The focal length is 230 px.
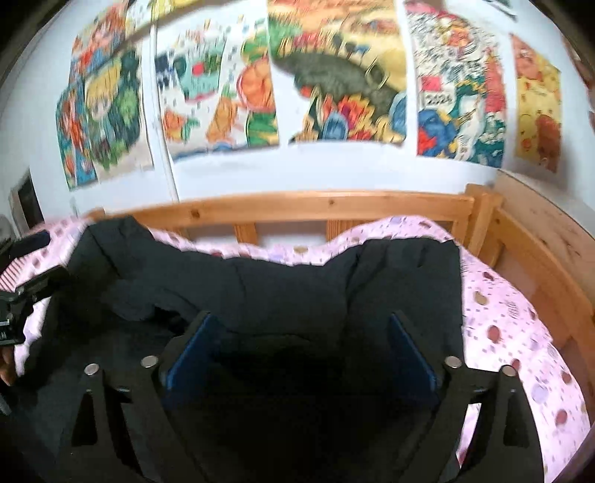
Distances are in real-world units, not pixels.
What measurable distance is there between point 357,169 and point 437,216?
18.8 cm

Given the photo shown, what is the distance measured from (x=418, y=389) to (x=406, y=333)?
2.7 cm

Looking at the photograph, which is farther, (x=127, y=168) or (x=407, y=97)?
(x=127, y=168)

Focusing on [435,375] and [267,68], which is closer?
[435,375]

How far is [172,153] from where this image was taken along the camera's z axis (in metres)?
0.431

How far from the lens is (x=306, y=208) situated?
16.41 inches

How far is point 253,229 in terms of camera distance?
456mm

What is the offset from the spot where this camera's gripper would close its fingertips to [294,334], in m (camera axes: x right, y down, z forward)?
(-0.005, 0.025, 0.033)

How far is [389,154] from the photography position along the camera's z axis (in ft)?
1.333

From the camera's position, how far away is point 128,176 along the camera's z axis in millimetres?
463

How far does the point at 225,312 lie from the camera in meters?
0.174

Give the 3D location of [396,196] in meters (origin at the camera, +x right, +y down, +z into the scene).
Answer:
(0.179, -0.100, 0.386)

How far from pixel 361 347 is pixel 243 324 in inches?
3.55

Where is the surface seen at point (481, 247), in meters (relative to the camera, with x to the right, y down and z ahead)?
(0.404, -0.008, 0.390)

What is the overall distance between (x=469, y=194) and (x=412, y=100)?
0.744 feet

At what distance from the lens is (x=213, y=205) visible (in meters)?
0.432

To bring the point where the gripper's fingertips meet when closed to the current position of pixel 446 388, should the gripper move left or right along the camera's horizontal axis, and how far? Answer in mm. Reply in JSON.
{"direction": "right", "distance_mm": 48}

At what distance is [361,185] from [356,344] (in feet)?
1.230

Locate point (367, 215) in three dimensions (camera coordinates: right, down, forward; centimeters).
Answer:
(12.6, -6.6, 40.8)

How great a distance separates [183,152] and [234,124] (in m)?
0.137

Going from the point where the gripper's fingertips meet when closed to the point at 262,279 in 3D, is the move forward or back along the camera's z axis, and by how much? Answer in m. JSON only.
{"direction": "forward", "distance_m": 0.074}

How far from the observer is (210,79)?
34.0 centimetres

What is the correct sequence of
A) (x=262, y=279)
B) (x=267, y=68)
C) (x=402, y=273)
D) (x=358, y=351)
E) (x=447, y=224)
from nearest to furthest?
(x=358, y=351) → (x=402, y=273) → (x=262, y=279) → (x=267, y=68) → (x=447, y=224)

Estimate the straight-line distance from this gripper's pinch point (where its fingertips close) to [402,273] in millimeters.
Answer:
97

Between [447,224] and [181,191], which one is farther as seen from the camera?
[181,191]

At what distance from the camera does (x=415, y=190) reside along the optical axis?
17.22 inches

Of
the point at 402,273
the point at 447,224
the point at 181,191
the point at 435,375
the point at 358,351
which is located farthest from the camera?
the point at 181,191
